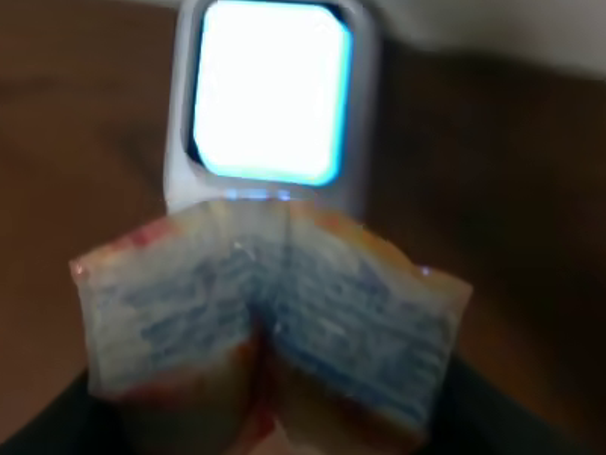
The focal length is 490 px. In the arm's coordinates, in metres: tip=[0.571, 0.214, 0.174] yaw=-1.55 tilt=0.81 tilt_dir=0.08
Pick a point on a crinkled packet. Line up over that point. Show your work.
Crinkled packet: at (266, 307)
Spot straight below the gripper: (260, 360)
Offset right in the picture ~ 0.002 m
Offset up in the picture ~ 0.007 m
Picture right, in the arm's axes = (cos(yaw), sin(yaw)) = (cos(-1.55), sin(-1.55)) = (0.021, -1.000)
Picture up, in the arm's axes = (-sin(yaw), cos(yaw)) = (1.000, 0.021)
Move = offset right * picture right + offset up * picture up = 0.002 * (0.021, -1.000) + 0.007 * (1.000, 0.021) = (0.007, -0.002) m
New position = tip + move = (0.571, 0.214) + (0.007, -0.002) = (0.578, 0.212) m
Length of the move = sqrt(0.007**2 + (-0.002)**2) = 0.007 m
Lined up before moving (within 0.02 m)? 0.007 < 0.02, so yes
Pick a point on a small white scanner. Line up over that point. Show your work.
Small white scanner: at (269, 91)
Spot straight below the gripper: (260, 360)
Offset right in the picture ~ -0.004 m
Offset up in the picture ~ 0.116 m
Picture right, in the arm's axes = (cos(yaw), sin(yaw)) = (cos(-1.55), sin(-1.55)) = (0.021, -1.000)
Picture up, in the arm's axes = (-sin(yaw), cos(yaw)) = (1.000, 0.021)
Move = offset right * picture right + offset up * picture up = -0.004 * (0.021, -1.000) + 0.116 * (1.000, 0.021) = (0.116, 0.006) m
New position = tip + move = (0.571, 0.214) + (0.116, 0.006) = (0.687, 0.220) m
Length of the move = sqrt(0.116**2 + 0.006**2) = 0.116 m
Lined up before moving (within 0.02 m)? 0.116 >= 0.02, so no
